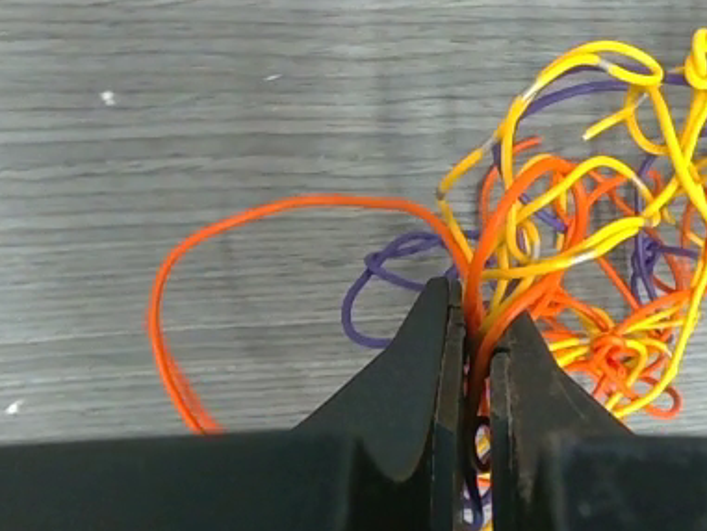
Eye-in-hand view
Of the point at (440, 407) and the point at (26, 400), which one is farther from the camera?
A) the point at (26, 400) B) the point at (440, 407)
A

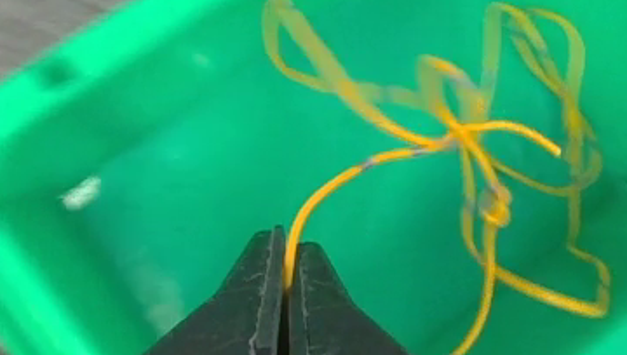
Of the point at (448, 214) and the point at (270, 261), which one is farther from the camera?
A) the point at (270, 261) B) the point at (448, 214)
B

